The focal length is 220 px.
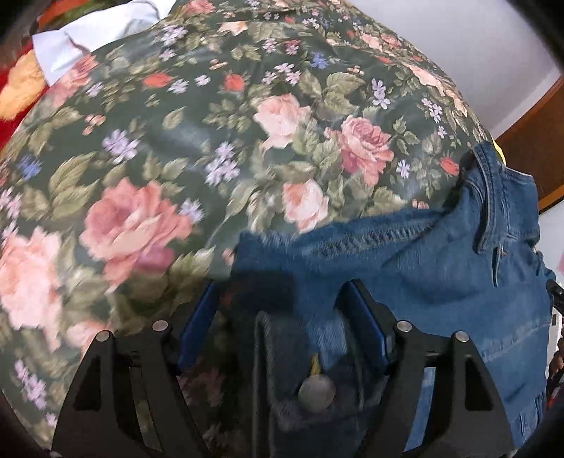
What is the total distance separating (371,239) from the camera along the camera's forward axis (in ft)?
0.44

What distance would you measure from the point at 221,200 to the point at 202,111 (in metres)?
0.07

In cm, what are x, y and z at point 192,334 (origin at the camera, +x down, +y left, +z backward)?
(4.2, 3.5, -7.2)

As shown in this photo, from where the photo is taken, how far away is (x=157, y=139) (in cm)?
11.3

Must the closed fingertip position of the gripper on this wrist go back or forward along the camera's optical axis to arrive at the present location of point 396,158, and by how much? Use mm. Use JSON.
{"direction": "forward", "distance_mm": 22}

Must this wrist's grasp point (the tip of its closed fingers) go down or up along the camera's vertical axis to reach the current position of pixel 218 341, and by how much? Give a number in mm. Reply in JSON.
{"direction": "down", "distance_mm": 29}

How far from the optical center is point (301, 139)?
15.2 centimetres

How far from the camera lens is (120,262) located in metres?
0.09

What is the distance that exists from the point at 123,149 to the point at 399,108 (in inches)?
8.59

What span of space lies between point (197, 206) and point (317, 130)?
104 millimetres

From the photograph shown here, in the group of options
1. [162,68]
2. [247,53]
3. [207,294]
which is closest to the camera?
[207,294]

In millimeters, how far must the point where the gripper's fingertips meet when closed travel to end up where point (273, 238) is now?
28

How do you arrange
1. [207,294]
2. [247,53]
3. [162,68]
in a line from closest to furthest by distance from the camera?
1. [207,294]
2. [162,68]
3. [247,53]

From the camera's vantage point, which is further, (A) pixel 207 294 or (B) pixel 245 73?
(B) pixel 245 73

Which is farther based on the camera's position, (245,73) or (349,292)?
(245,73)

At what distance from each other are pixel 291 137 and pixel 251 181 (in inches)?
1.86

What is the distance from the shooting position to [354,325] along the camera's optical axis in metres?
0.09

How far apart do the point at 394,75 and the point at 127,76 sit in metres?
0.24

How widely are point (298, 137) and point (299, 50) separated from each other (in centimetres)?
9.4

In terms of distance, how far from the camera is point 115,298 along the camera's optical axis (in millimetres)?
79

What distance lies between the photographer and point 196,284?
109 mm

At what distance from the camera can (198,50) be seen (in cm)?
12.9

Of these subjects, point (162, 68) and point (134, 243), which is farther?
point (162, 68)

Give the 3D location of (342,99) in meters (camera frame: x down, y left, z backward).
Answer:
(-0.105, -0.050, -0.151)

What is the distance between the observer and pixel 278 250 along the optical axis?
5.00 inches

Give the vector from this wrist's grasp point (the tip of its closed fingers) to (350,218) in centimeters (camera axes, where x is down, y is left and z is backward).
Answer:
(-4.1, -4.8, -1.7)

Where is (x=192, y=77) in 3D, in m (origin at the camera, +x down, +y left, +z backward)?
(-0.115, 0.069, -0.127)
